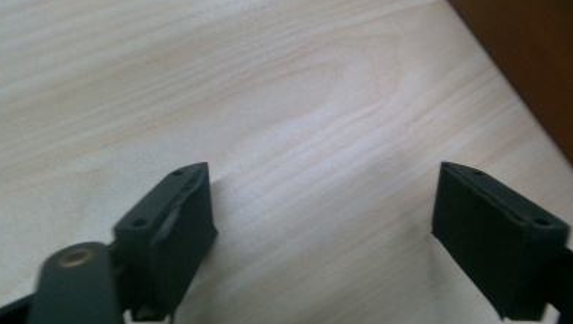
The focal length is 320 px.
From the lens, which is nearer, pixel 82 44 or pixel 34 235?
pixel 34 235

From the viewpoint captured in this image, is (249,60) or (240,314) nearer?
(240,314)

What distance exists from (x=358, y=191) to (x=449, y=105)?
53mm

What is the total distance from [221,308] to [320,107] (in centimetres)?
7.7

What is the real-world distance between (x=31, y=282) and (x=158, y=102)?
6.8 cm

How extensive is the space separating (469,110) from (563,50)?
0.033 meters

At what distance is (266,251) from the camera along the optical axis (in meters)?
0.103

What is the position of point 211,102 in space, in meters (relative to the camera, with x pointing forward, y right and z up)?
(0.117, -0.028, 0.022)

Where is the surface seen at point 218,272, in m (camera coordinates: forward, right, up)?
(0.100, -0.021, -0.035)

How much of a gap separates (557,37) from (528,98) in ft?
0.085

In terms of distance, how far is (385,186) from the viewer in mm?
112

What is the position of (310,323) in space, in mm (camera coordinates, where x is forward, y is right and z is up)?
(97, 7, -50)

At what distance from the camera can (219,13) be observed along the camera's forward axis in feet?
0.426

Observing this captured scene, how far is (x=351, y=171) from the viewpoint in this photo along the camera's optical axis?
0.113 meters

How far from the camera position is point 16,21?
0.401ft

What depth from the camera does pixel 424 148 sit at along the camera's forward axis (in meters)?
0.117

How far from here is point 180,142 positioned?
112 millimetres

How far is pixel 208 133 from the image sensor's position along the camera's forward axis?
0.373ft

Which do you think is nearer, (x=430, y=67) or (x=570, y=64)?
(x=570, y=64)

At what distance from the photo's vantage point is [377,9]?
13.6 cm

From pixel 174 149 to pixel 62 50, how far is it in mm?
60
